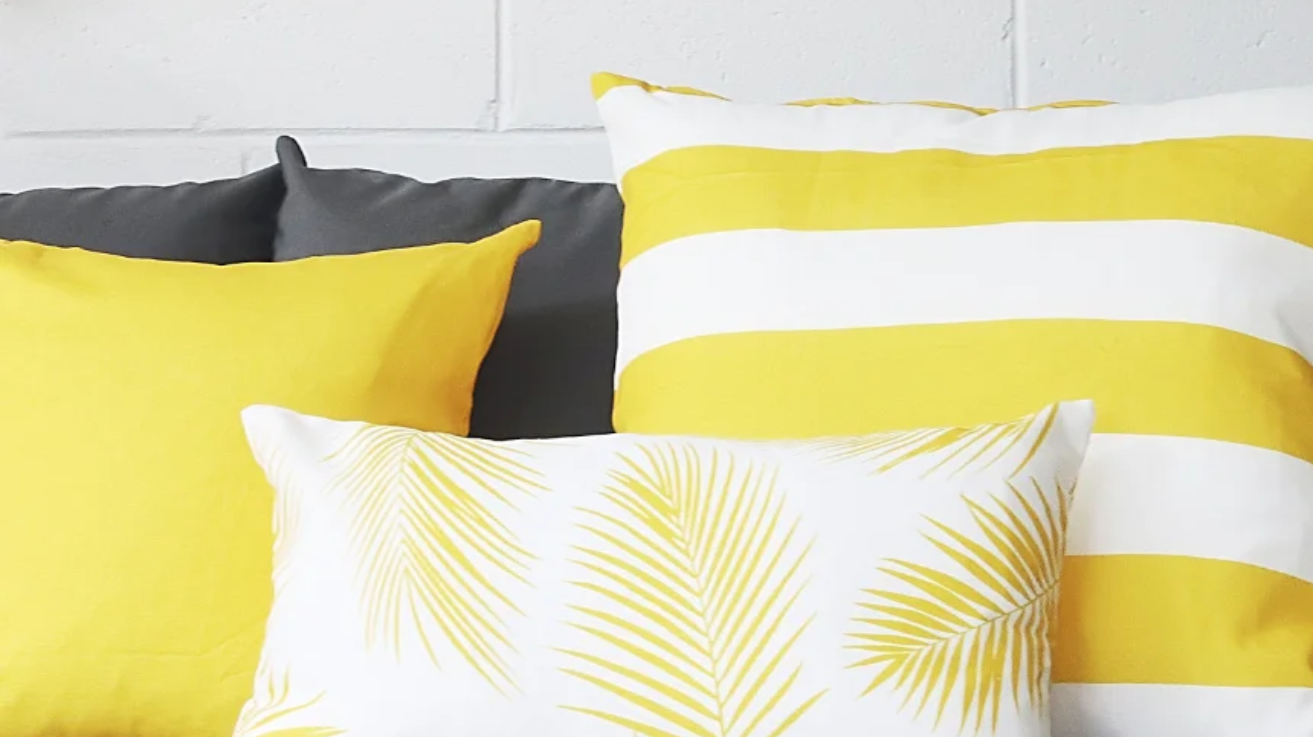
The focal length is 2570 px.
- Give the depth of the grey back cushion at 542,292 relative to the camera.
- 1.86 metres
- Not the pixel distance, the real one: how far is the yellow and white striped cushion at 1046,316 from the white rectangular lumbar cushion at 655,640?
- 0.35 metres
